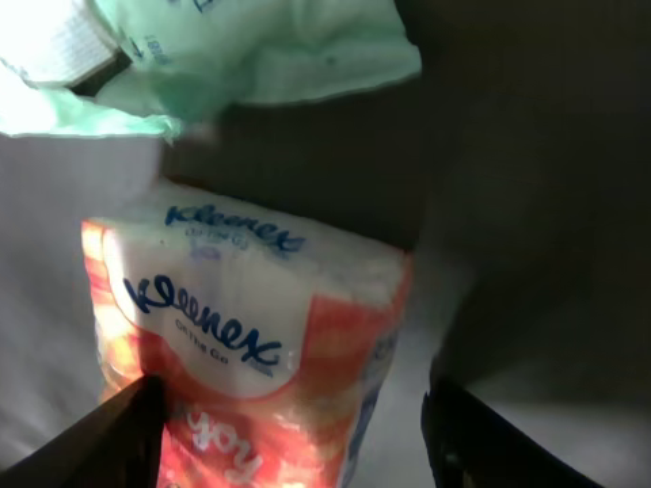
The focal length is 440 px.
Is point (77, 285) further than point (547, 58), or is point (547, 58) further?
point (77, 285)

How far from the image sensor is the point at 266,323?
7.1 cm

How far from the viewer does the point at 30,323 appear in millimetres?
111

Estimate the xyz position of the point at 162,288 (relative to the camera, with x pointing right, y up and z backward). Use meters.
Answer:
(-0.029, -0.008, -0.075)

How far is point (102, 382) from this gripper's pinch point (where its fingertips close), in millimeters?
58

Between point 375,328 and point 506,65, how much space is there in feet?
0.156

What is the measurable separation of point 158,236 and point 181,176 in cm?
1.9

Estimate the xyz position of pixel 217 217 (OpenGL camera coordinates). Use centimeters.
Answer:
(-2.0, 0.5, -7.9)

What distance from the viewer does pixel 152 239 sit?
73mm

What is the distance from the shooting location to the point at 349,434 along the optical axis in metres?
0.080

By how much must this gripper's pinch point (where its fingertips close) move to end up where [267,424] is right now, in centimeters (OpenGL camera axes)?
(-0.2, 0.2, 1.7)

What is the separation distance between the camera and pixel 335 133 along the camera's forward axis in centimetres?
8.1

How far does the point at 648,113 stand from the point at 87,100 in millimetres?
91

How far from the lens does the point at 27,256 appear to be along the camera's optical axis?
102 mm

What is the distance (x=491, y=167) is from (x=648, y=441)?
0.069 metres

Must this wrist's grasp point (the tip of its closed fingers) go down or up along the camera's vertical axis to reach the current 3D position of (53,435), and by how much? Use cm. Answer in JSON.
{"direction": "down", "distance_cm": 2.5}

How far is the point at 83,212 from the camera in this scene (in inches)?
3.74

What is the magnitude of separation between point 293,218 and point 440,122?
0.031m

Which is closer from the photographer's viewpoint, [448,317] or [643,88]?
[643,88]

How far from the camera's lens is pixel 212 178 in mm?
87

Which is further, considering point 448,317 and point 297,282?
point 448,317

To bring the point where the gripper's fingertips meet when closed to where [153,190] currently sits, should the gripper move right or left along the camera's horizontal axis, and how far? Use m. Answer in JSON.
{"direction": "left", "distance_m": 0.026}

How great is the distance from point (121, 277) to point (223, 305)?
0.067ft

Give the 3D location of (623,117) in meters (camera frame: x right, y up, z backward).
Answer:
(0.048, 0.020, -0.074)

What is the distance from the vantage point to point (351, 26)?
0.216 ft
